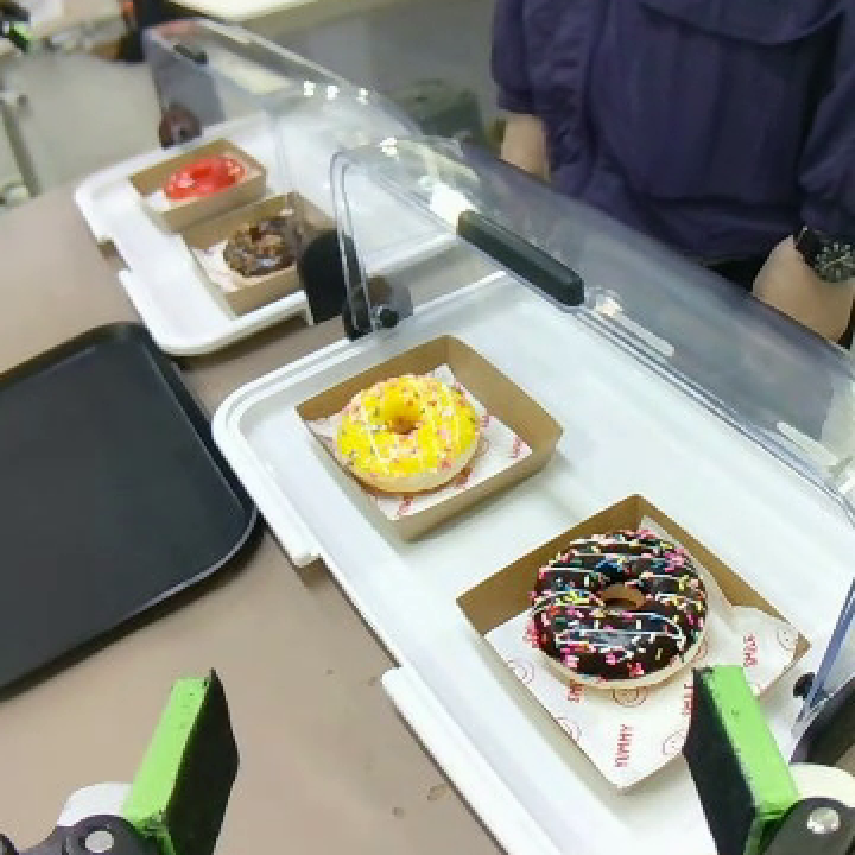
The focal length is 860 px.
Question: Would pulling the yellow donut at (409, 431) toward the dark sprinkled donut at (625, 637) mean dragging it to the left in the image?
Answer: no

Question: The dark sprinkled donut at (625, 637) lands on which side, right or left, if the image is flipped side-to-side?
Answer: left

